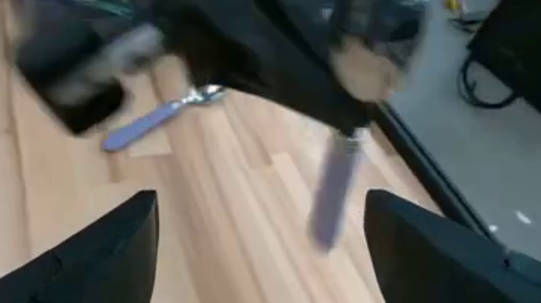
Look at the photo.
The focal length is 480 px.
Question: right shift needed to reach the silver spoon at [127, 135]? Return a boolean.
Answer: False

Question: In gripper-forward terms, how far away is the silver spoon at [127, 135] from the tips? Give it in mm. Digits only.
Answer: 338

